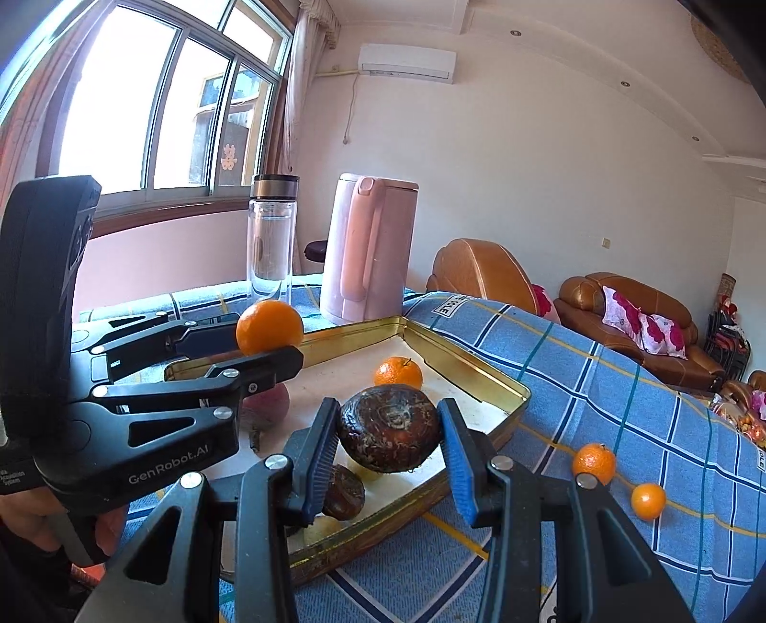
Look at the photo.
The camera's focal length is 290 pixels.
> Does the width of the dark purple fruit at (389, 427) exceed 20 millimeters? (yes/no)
yes
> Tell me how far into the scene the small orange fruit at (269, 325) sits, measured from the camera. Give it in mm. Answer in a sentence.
Looking through the camera, the small orange fruit at (269, 325) is about 148 millimeters away.
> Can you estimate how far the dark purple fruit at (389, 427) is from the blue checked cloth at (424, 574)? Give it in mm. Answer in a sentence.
The vector from the blue checked cloth at (424, 574) to the dark purple fruit at (389, 427) has a length of 123 millimeters.
